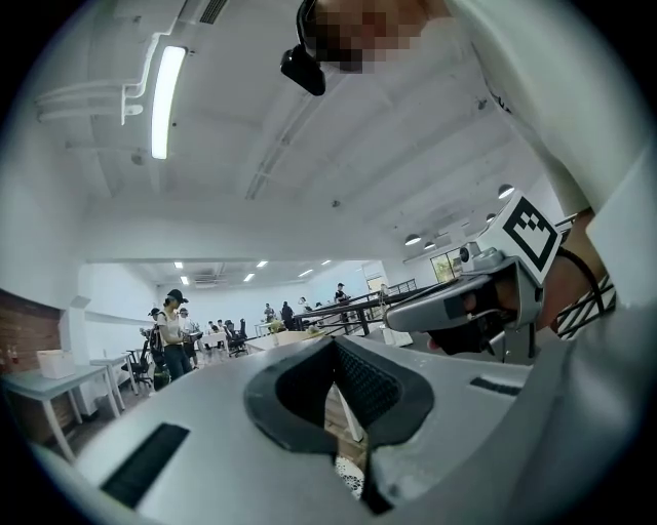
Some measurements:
Can you tell if point [299, 228] is closer to the camera than point [272, 342]? Write 1 for yes and 0 for no.
0
ok so point [211, 145] and point [316, 269], which one is further away from the camera in this shot
Point [316, 269].
Is point [460, 174] more in the foreground than point [404, 138]? Write 1 for yes and 0 for no.
0
Tell me the distance from the viewpoint to point [214, 241]. Say it as you would aloud.
Two hundred twenty-one centimetres.
Compute the norm of the vector from point [299, 228] to point [460, 174]. Say it as you would aloud.
Five hundred twenty-two centimetres.
What is the Euclidean distance between point [316, 269] and point [272, 342]? Say it as you would aloud.
Four hundred twenty-six centimetres.
I want to know how far point [404, 138] is from point [211, 145]. Say it as you would aloud.
Three hundred forty-seven centimetres.
